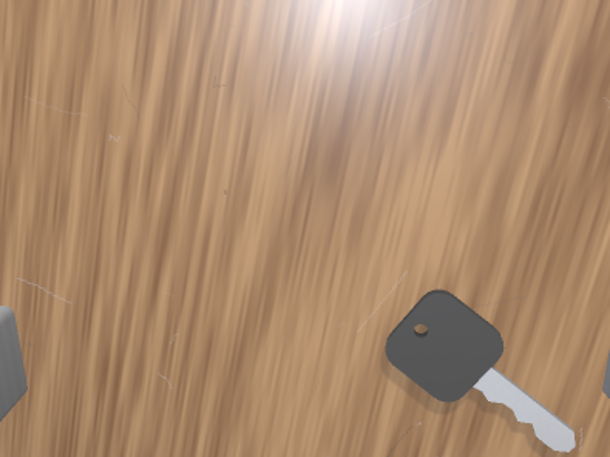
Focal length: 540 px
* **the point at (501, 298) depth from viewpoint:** 15 centimeters
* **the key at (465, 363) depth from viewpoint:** 15 centimeters
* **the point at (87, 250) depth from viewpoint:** 17 centimeters
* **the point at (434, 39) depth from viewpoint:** 14 centimeters
